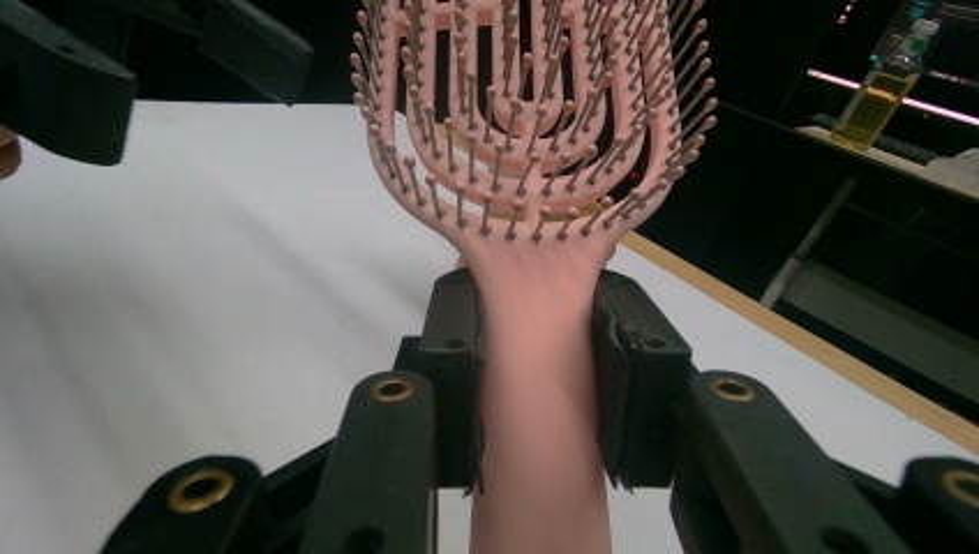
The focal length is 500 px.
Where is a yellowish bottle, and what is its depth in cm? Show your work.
Location: (892, 77)
Opposite edges: (869, 71), (903, 95)
Apparent span = sqrt((903 - 869)^2 + (95 - 71)^2) = 42 px
Physical span: about 8.1 cm
Depth = focal length * physical span / apparent span = 500 * 8.1 / 42 = 96.4 cm
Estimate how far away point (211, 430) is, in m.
0.194
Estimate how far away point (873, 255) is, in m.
1.445
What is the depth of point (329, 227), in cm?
34.8
